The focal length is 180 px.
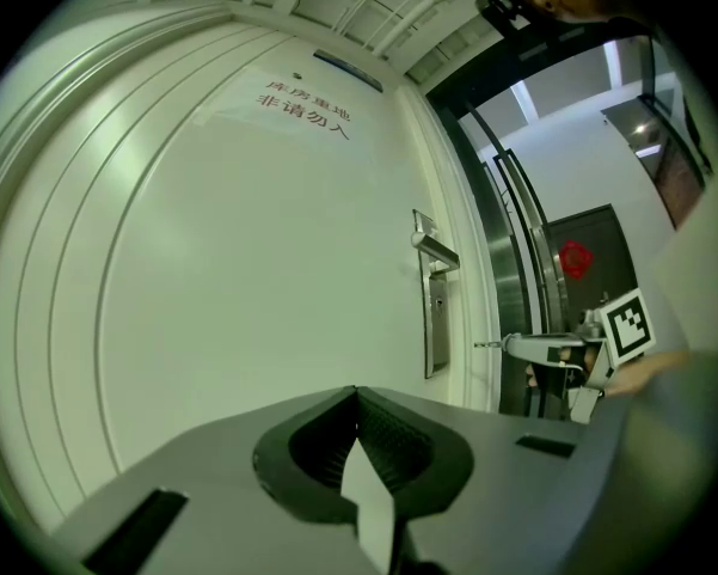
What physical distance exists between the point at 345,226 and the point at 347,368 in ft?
0.639

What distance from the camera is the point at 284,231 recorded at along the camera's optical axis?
0.664 feet

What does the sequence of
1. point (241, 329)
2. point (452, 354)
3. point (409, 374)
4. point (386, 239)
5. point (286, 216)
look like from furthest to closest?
point (452, 354) → point (386, 239) → point (409, 374) → point (286, 216) → point (241, 329)

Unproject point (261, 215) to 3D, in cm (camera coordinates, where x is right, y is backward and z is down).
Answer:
(-11.4, -18.9, -8.5)

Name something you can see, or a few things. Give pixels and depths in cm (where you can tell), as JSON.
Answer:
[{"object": "door", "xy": [237, 299], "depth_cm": 16.0}, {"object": "blue plate", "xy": [347, 68]}, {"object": "white sign", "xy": [308, 106]}]

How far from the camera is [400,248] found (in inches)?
12.40

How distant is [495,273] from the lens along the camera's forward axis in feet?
1.794

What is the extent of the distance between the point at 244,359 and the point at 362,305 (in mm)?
156

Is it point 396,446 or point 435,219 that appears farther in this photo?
point 435,219

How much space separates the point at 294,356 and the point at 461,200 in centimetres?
54.2

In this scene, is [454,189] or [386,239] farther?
[454,189]

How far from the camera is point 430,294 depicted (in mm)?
321

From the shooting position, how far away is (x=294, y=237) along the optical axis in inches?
8.19

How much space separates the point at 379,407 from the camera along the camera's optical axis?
0.255 feet

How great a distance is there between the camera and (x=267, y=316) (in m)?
0.173

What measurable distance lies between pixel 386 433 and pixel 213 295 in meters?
0.184

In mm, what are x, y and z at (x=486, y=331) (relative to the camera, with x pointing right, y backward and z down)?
(294, -357, 100)

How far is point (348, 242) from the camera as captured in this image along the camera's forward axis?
25.1 cm
